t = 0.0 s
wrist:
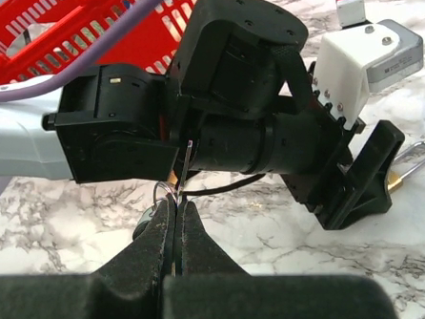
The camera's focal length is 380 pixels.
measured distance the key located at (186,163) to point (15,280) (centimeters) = 23.2
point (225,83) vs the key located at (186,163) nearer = point (225,83)
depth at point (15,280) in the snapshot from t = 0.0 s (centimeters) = 3.3
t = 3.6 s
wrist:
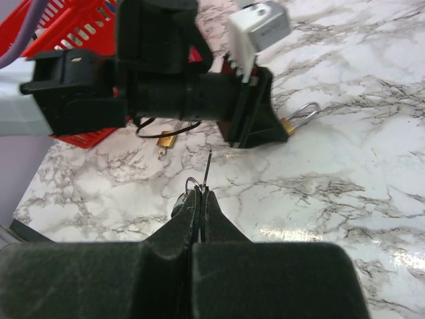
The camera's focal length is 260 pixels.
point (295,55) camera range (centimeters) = 43.5
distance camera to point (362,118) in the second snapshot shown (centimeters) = 33.2
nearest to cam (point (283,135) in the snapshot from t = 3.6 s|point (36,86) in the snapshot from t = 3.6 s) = point (36,86) in the snapshot from t = 3.6 s
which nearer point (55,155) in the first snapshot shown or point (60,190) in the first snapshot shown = point (55,155) in the first snapshot shown
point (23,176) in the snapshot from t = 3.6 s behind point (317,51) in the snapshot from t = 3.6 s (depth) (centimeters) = 32.3
